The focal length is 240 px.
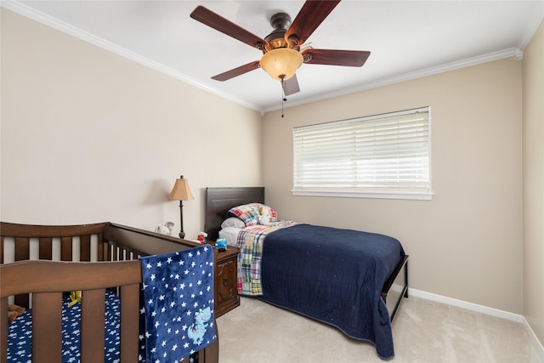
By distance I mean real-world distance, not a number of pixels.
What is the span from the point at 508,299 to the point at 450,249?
579 mm

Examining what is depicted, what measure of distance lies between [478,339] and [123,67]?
3818 millimetres

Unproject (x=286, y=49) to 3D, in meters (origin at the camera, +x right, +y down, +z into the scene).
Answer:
(0.09, -0.81, 1.50)

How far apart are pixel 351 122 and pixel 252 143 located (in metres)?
1.49

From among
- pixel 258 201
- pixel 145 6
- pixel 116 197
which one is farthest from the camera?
pixel 258 201

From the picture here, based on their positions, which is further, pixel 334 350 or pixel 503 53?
pixel 503 53

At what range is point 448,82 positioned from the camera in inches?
99.3

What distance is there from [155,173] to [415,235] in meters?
2.86

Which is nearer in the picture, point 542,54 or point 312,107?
point 542,54

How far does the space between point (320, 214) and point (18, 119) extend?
10.1 ft

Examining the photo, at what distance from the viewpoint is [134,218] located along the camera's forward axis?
2.32 metres

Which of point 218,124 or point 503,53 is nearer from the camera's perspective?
point 503,53

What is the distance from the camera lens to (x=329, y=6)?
1.20 meters

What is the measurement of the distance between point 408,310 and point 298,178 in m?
2.06

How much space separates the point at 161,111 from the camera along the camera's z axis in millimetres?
2553

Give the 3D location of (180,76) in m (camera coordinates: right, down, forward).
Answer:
(-1.02, -1.17, 2.71)

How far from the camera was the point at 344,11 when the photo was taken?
1.72 meters

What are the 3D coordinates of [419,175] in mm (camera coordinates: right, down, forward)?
(1636, -66, 2697)

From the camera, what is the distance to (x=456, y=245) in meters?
2.48

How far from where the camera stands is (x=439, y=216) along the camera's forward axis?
8.39ft

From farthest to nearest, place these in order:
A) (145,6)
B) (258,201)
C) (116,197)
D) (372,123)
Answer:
(258,201), (372,123), (116,197), (145,6)

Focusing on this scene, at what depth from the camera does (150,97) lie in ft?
8.06

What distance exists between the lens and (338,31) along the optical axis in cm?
195
